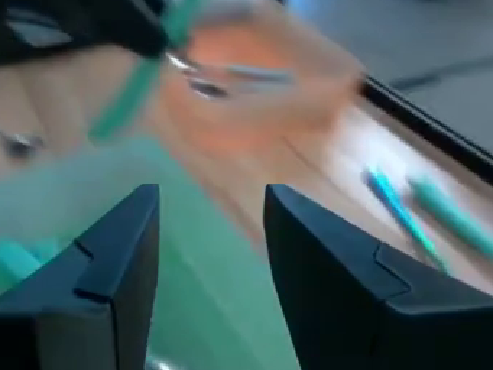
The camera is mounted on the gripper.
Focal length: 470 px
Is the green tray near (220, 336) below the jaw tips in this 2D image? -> Yes.
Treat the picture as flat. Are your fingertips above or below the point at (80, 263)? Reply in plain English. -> In the picture, the fingertips are above the point at (80, 263).
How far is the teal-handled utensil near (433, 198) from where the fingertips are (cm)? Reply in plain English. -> The straight-line distance between the gripper tips and the teal-handled utensil near (433, 198) is 36.6 centimetres.
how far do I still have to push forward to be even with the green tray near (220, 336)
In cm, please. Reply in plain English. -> The forward offset of the green tray near (220, 336) from the gripper's fingertips along the approach axis is 14.8 centimetres.
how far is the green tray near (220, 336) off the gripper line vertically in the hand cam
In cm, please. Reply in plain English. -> In the gripper frame, the green tray near (220, 336)'s up/down displacement from the approach line is 18.0 centimetres down.
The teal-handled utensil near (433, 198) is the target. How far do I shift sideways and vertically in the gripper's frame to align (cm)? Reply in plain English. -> In the gripper frame, pointing the fingers straight at the teal-handled utensil near (433, 198) calls for a shift of 21.0 centimetres right and 14.1 centimetres down.
